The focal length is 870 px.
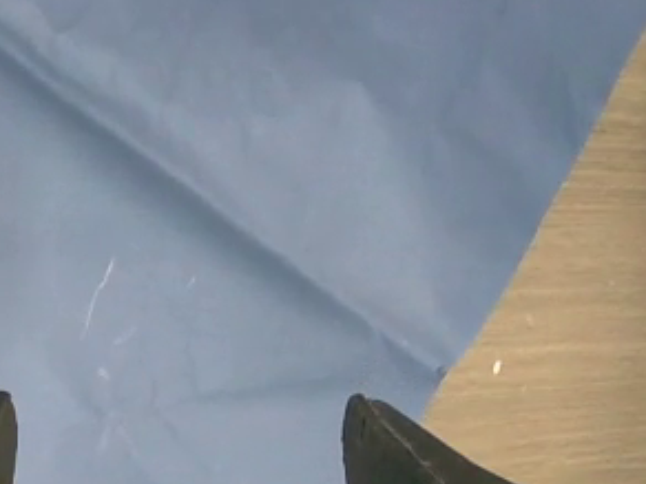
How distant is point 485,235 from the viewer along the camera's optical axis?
1.425 ft

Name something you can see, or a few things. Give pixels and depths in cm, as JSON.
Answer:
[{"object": "paper", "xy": [217, 98], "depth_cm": 36.3}]

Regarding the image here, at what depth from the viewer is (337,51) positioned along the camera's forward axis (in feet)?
1.273

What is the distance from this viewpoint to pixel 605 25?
46.1 centimetres

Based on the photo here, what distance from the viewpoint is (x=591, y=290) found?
472 millimetres

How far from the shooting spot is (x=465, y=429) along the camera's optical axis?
44.0 cm

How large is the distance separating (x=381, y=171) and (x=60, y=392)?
6.81 inches

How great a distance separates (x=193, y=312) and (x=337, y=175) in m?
0.089

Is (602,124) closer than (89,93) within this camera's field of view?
No

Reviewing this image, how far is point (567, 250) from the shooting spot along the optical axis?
1.516 ft

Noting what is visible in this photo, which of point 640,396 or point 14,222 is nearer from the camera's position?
point 14,222

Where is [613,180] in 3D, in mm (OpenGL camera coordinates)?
(147, 31, -473)

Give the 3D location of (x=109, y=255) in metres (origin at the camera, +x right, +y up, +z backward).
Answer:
(-0.087, -0.005, -0.346)

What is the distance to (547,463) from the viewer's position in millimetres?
468

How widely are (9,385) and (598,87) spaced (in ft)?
1.050

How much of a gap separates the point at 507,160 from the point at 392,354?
0.359 ft

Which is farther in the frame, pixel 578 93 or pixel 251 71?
pixel 578 93

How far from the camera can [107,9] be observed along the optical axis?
13.30 inches
